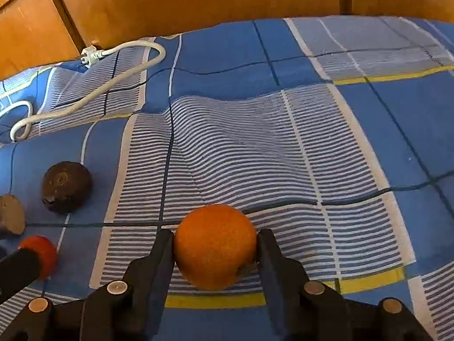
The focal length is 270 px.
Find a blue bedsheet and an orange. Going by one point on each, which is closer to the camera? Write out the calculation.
Blue bedsheet: at (401, 154), depth ≈ 13.8 cm
Orange: at (214, 239), depth ≈ 10.0 cm
Compare the depths: 10.0 < 13.8
Closer to the camera: orange
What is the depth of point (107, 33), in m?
0.33
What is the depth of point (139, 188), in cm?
17.3
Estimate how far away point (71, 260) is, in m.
0.14
